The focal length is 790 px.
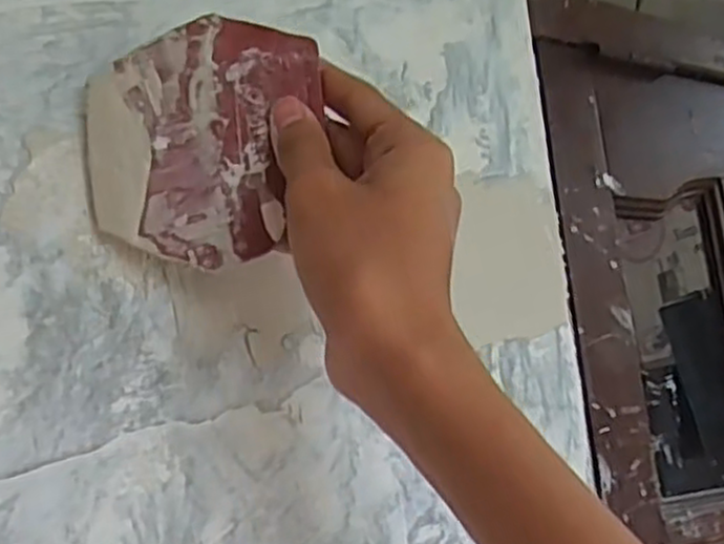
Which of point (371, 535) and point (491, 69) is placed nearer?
point (371, 535)

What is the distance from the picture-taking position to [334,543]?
0.341 metres

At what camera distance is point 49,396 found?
0.296 meters

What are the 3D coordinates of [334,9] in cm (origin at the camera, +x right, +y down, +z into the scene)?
(-1.4, -13.3, 39.8)

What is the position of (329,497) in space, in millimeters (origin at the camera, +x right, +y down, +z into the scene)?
(-14, 99, 344)

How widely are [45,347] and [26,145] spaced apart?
8.0cm

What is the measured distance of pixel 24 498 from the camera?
28.5cm

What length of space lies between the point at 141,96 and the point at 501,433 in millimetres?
194

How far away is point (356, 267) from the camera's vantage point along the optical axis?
0.250 meters

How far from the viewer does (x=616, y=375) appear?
49.0cm

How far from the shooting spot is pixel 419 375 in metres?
0.242

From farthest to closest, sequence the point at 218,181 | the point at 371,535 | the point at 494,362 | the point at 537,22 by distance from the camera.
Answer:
1. the point at 537,22
2. the point at 494,362
3. the point at 371,535
4. the point at 218,181

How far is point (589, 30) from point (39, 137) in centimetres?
38.8

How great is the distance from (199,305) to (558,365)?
20.1cm

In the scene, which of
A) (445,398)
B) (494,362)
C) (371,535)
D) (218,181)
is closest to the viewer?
(445,398)

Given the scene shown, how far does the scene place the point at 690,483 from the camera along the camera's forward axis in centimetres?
52.3

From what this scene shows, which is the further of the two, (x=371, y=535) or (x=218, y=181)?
(x=371, y=535)

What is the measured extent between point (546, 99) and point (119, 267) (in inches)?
12.25

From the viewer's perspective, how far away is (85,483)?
0.969 feet

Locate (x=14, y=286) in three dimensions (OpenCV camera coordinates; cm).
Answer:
(-13.1, 0.5, 29.8)

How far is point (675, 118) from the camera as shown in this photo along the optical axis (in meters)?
0.570

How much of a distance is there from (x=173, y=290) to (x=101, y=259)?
0.103ft

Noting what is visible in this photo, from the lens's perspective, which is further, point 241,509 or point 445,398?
point 241,509
